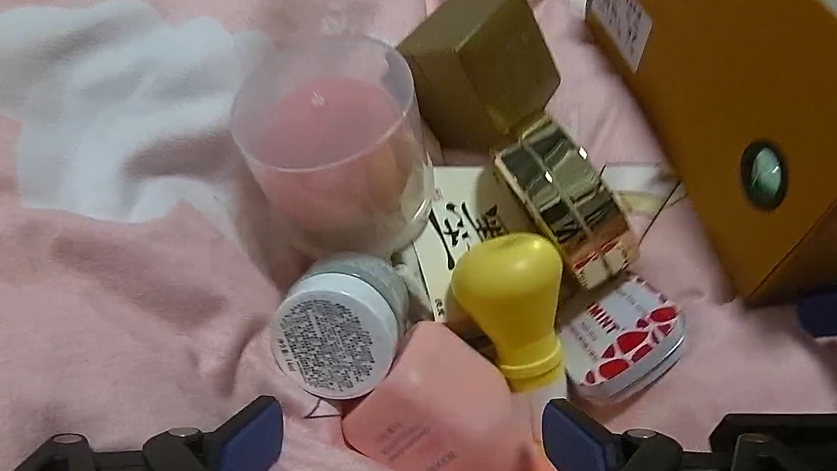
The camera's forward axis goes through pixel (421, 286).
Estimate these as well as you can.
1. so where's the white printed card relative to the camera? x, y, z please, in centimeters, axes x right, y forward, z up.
(1.9, 20.7, 2.1)
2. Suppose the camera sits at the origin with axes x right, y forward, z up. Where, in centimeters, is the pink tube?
(1.0, 15.8, -4.5)
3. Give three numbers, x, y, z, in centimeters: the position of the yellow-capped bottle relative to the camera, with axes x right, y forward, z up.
(3.0, 17.6, -0.6)
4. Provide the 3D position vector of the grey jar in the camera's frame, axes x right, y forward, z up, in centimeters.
(-2.4, 15.8, -1.6)
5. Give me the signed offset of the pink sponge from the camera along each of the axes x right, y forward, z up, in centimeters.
(-2.6, 15.4, 4.2)
